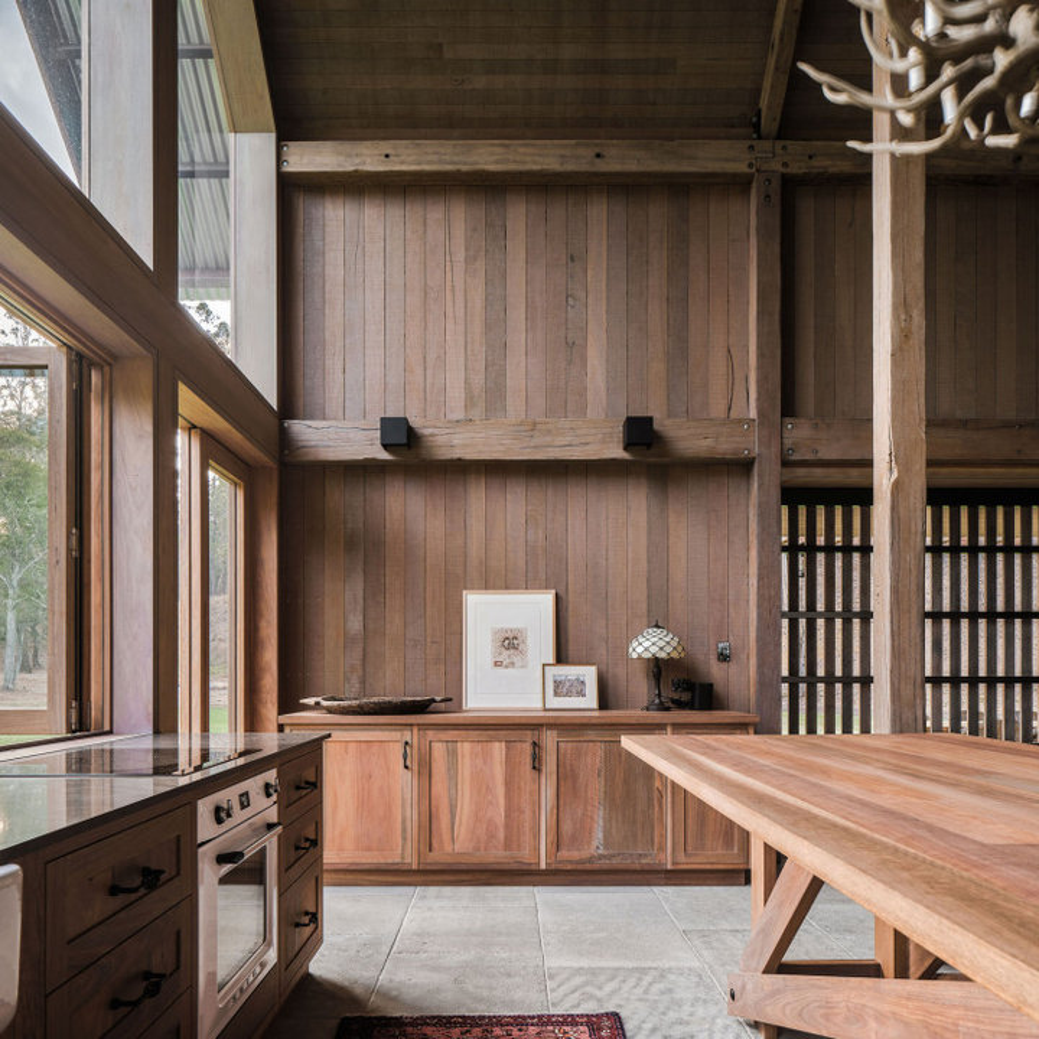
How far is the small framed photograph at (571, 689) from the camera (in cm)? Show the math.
Endpoints: (543, 686), (598, 686)
Physical size ~ 27.3 cm
Size in pixels = 598 - 543 = 55 px
Focal length ~ 870 px
Depth = focal length * physical size / size in pixels = 870 * 27.3 / 55 = 431.8 cm
